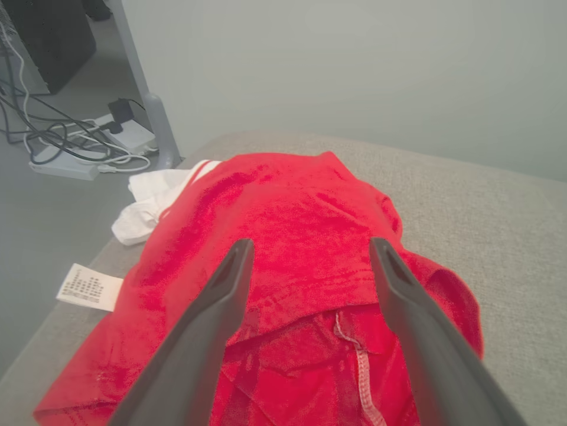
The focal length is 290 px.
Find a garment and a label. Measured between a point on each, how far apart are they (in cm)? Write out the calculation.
Garment: at (292, 201), depth ≈ 17.0 cm
Label: at (88, 286), depth ≈ 17.7 cm
Gap across the image ≈ 13.7 cm
Depth gap = 17.7 - 17.0 = 0.7 cm
Distance = √(gap across the image² + depth gap²) = √(13.7² + 0.7²) = 13.7 cm
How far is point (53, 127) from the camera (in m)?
0.951
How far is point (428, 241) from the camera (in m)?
0.235
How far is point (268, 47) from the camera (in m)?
0.521
